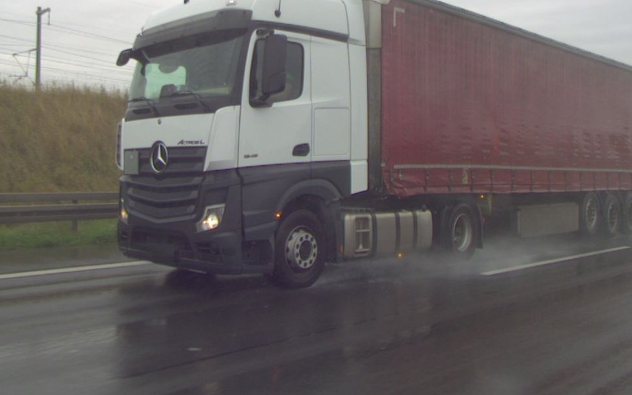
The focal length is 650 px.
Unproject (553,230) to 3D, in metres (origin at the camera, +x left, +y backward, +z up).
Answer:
(-4.31, -12.91, -0.57)

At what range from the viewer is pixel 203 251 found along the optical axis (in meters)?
8.00

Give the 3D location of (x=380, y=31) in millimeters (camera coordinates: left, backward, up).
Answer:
(-891, -9436, 2281)

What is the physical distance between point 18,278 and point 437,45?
6.84 m

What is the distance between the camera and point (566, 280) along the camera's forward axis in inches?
363

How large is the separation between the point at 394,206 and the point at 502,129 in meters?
3.51

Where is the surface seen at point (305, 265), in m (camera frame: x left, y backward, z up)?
(0.15, -8.17, -0.80)

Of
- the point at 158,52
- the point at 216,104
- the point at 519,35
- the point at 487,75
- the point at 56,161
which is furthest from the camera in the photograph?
the point at 56,161

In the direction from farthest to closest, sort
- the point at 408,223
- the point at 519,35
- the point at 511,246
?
the point at 519,35 → the point at 511,246 → the point at 408,223

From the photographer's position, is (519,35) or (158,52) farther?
(519,35)

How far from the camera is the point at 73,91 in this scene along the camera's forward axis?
829 inches

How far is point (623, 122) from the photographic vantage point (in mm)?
16286

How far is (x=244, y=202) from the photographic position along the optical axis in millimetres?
7673

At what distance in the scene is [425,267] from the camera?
9.77 m

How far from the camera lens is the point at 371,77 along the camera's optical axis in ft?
29.8

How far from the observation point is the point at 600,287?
29.4 ft

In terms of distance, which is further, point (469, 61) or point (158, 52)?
point (469, 61)

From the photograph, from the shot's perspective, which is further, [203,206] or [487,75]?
[487,75]

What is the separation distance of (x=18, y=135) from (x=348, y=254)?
39.6 ft

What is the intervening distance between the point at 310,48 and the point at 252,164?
7.31ft

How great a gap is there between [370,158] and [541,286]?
2.66 meters

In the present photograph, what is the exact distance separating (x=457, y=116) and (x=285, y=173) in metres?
4.00

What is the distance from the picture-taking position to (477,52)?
1116 cm
